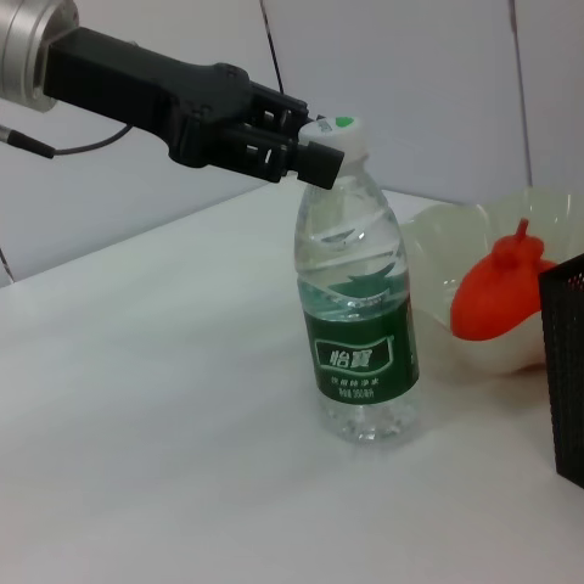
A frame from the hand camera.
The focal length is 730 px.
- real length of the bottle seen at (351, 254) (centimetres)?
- around 18.1 centimeters
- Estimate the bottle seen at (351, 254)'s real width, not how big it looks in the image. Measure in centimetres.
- around 5.8 centimeters
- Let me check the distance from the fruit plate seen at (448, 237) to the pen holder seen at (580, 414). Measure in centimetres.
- around 25.9 centimeters
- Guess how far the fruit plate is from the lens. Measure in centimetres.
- around 57.6 centimeters
